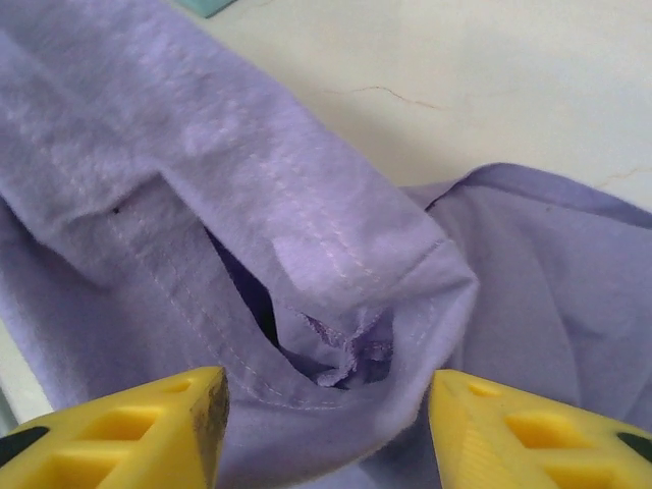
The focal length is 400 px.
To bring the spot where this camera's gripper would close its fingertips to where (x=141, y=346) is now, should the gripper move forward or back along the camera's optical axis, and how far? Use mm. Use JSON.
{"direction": "forward", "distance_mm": 38}

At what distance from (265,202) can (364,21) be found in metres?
0.422

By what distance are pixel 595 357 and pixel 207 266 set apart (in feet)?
0.726

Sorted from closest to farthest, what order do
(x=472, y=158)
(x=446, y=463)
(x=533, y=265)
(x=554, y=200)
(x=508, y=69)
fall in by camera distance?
1. (x=446, y=463)
2. (x=533, y=265)
3. (x=554, y=200)
4. (x=472, y=158)
5. (x=508, y=69)

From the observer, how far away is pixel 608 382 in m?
0.220

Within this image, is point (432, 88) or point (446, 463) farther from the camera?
point (432, 88)

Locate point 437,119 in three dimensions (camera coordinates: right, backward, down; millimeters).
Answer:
(104, -364, -114)

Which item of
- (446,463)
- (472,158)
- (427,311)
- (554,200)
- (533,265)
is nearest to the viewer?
(446,463)

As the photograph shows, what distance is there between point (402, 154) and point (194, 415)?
312 mm

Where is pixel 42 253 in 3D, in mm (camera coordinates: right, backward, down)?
(-82, -115, 2)

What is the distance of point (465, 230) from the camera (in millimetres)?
246

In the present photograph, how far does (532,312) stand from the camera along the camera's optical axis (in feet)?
0.717

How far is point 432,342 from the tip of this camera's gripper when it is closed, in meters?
0.028

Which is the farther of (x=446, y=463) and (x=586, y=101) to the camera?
(x=586, y=101)

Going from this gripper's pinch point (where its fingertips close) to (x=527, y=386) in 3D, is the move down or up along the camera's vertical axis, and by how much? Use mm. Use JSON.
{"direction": "down", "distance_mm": 41}

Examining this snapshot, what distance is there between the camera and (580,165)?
1.052ft

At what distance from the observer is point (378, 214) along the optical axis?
0.325 feet

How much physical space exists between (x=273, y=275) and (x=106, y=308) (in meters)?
0.058

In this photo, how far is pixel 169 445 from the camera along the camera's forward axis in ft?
0.208

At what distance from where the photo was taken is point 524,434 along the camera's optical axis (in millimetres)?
72

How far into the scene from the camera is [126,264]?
0.129 meters

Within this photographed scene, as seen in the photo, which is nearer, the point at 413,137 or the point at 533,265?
the point at 533,265

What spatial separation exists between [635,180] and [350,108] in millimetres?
243

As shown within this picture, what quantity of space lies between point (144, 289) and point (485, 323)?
0.168 meters

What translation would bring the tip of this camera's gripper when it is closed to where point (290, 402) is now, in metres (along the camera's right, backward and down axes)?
(-0.013, -0.048, 0.023)

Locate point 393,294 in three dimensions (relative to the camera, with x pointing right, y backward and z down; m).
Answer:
(0.018, -0.105, 0.013)

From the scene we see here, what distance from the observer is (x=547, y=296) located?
223 millimetres
